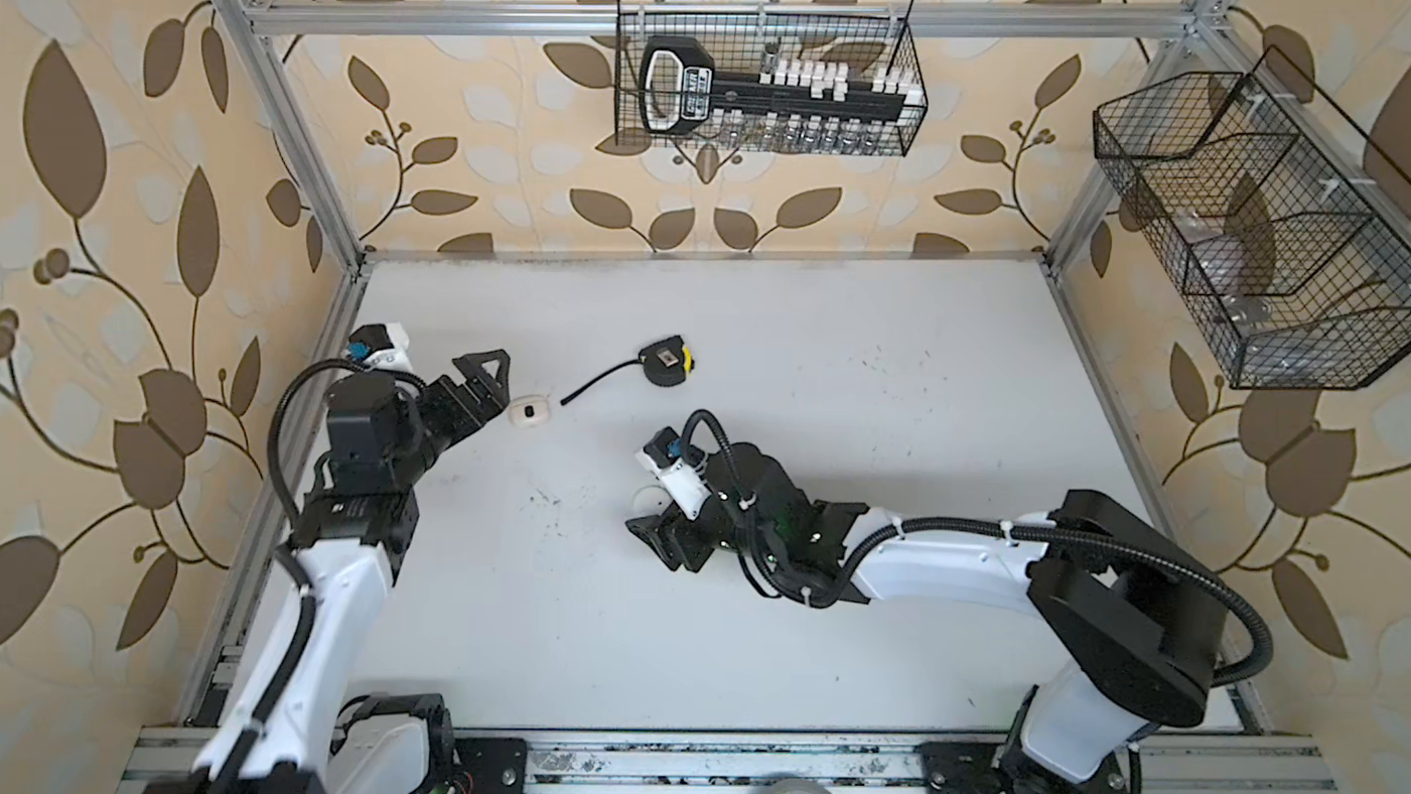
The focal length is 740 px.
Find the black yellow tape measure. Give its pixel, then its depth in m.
(667, 363), 1.050 m
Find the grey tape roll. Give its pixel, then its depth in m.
(818, 791), 0.707 m
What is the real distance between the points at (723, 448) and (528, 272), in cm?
67.5
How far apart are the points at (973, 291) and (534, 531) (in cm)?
77.9
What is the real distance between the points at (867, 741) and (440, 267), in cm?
91.1
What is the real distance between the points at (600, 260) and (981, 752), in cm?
84.1
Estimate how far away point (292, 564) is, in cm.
53.0
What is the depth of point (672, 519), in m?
0.762
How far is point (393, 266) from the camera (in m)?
1.225
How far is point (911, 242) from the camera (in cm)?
124.1
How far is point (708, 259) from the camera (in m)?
1.251
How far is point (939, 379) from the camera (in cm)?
107.2
